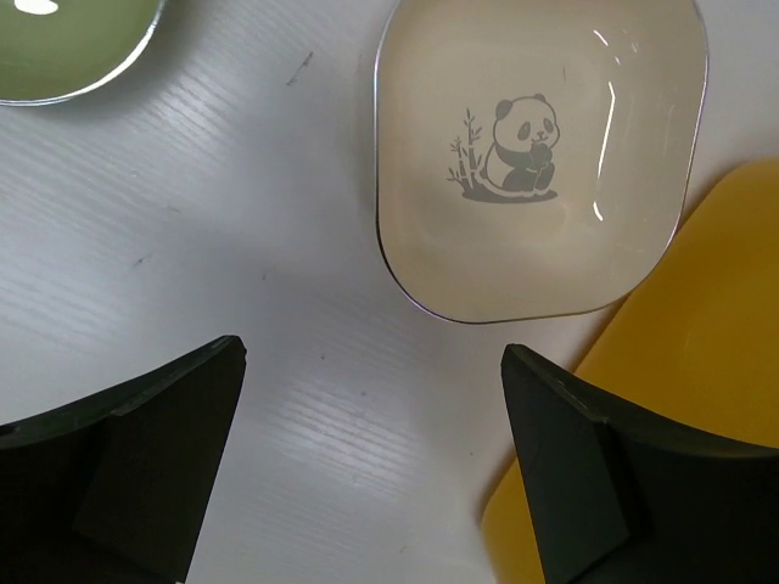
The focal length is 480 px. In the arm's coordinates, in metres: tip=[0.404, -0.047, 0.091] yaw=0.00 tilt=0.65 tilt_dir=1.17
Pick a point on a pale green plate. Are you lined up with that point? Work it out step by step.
Pale green plate: at (63, 48)
Going straight down, the gripper lands at: (329, 286)
Error right in the picture: about -0.090 m
Error up in the picture: about 0.092 m
Picture right, in the arm's axes = (cos(yaw), sin(yaw)) = (cos(0.00), sin(0.00)) = (1.000, 0.000)
Picture up, in the arm's axes = (-sin(yaw), cos(yaw)) = (0.000, 1.000)
Move = error right * picture right + error up * picture up = -0.090 * (1.000, 0.000) + 0.092 * (0.000, 1.000) = (-0.090, 0.092) m
Goal = tip + move = (0.404, -0.047) + (-0.090, 0.092) = (0.314, 0.045) m
Length of the move = sqrt((-0.090)^2 + 0.092^2) = 0.129 m
Lined up (within 0.02 m)? 0.129 >= 0.02, so no
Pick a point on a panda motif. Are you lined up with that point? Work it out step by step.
Panda motif: at (517, 169)
Going straight down, the gripper lands at: (329, 286)
Error right in the picture: about 0.090 m
Error up in the picture: about 0.052 m
Picture right, in the arm's axes = (cos(yaw), sin(yaw)) = (cos(0.00), sin(0.00)) = (1.000, 0.000)
Picture up, in the arm's axes = (-sin(yaw), cos(yaw)) = (0.000, 1.000)
Move = error right * picture right + error up * picture up = 0.090 * (1.000, 0.000) + 0.052 * (0.000, 1.000) = (0.090, 0.052) m
Goal = tip + move = (0.404, -0.047) + (0.090, 0.052) = (0.494, 0.005) m
Length of the move = sqrt(0.090^2 + 0.052^2) = 0.104 m
Lined up (within 0.02 m)? 0.104 >= 0.02, so no
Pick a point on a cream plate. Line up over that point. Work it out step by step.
Cream plate: at (537, 121)
Going straight down, the gripper lands at: (329, 286)
Error right in the picture: about 0.097 m
Error up in the picture: about 0.074 m
Picture right, in the arm's axes = (cos(yaw), sin(yaw)) = (cos(0.00), sin(0.00)) = (1.000, 0.000)
Picture up, in the arm's axes = (-sin(yaw), cos(yaw)) = (0.000, 1.000)
Move = error right * picture right + error up * picture up = 0.097 * (1.000, 0.000) + 0.074 * (0.000, 1.000) = (0.097, 0.074) m
Goal = tip + move = (0.404, -0.047) + (0.097, 0.074) = (0.501, 0.027) m
Length of the move = sqrt(0.097^2 + 0.074^2) = 0.122 m
Already lined up (within 0.02 m)? 0.122 >= 0.02, so no
